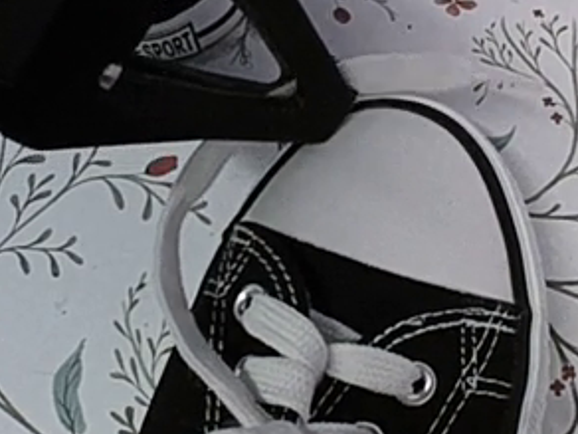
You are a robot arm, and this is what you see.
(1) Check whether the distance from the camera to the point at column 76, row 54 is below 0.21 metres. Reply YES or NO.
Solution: YES.
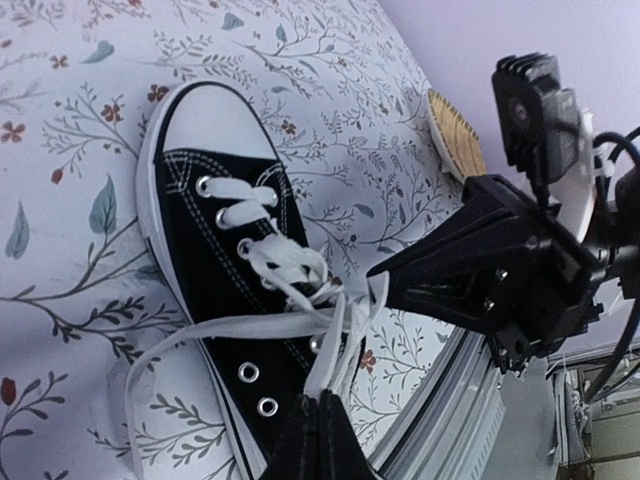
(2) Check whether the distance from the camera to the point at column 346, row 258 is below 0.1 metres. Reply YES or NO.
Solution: NO.
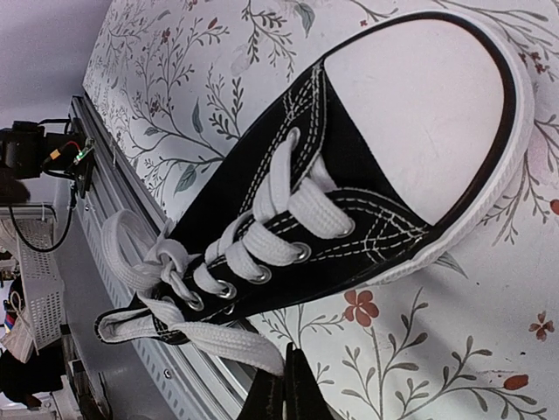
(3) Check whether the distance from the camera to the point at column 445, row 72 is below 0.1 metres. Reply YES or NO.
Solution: YES.
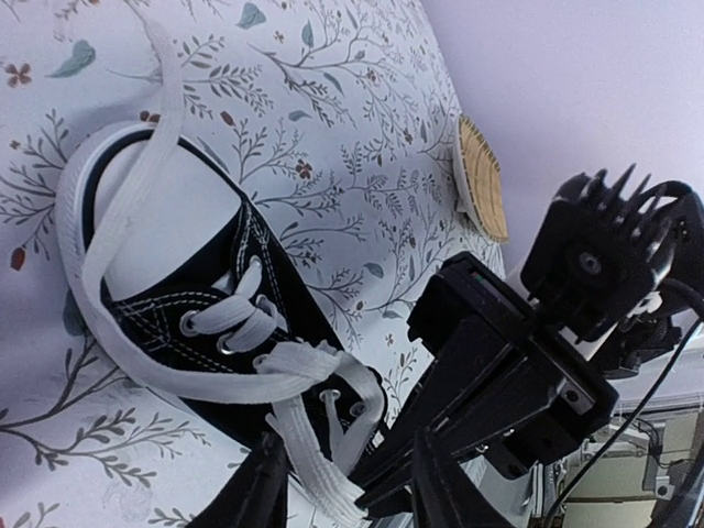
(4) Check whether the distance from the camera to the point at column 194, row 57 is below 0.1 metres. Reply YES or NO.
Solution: NO.
